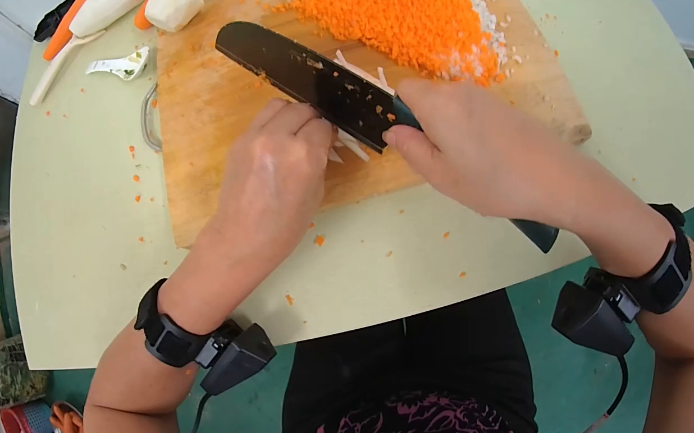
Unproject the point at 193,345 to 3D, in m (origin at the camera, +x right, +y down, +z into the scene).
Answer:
(-0.104, 0.089, 0.209)

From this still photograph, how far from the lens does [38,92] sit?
314mm

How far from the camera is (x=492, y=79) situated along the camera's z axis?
0.853 ft

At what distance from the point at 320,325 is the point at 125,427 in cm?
17.7

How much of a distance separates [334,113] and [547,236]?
168mm

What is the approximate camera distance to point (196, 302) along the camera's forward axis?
20.0 centimetres

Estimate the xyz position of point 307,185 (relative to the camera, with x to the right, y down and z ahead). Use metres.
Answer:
(-0.022, -0.017, 0.194)

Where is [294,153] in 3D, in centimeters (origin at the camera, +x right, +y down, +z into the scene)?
(-2.8, -3.4, 18.2)

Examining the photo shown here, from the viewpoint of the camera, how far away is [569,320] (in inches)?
6.26

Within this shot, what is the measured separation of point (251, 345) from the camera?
225 millimetres

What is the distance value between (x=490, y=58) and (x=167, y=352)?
0.344 m

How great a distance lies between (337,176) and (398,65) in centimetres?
11.0

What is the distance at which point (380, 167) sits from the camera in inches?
10.13

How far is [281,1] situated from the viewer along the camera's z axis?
29.1cm

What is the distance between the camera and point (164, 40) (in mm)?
298

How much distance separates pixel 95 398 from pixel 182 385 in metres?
0.086

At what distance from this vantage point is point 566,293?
17.1 cm
